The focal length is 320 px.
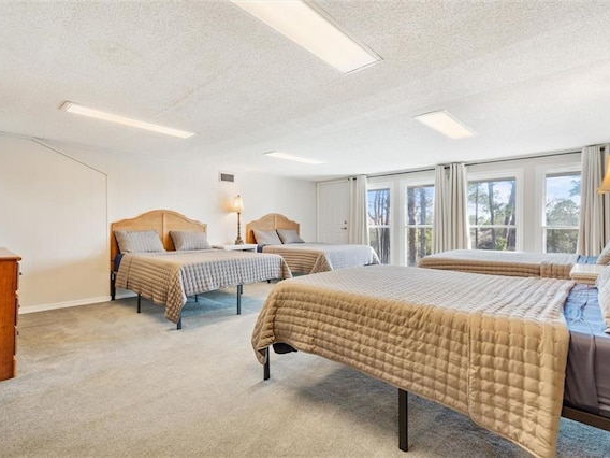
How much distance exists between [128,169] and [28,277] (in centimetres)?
186

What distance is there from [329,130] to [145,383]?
2.94 m

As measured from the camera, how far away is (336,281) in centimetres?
217

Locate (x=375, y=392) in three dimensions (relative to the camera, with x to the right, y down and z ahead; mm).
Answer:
(450, 1044, 2022)

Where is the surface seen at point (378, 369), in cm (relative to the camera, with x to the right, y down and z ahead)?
(36, 69, 156)

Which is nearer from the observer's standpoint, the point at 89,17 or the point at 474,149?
the point at 89,17

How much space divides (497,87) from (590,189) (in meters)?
3.04

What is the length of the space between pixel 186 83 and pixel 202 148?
6.94ft

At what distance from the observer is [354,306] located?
1713mm

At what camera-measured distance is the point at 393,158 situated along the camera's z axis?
5.12 meters

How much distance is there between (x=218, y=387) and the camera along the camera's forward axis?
6.96 feet

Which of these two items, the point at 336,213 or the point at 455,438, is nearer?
the point at 455,438

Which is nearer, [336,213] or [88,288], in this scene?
[88,288]

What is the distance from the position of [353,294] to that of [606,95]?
2725mm

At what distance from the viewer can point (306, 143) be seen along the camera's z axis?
4.22 metres

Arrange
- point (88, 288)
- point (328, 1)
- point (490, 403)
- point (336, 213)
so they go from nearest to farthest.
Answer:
point (490, 403), point (328, 1), point (88, 288), point (336, 213)

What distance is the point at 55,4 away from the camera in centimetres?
155

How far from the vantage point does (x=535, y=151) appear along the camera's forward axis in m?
4.54

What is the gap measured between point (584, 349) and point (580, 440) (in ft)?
2.78

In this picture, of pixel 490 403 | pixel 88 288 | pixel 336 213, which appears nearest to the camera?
pixel 490 403

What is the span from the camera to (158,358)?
2.59m

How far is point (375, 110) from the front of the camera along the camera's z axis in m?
2.94

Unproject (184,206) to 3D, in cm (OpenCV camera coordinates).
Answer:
(-205, -38, 549)
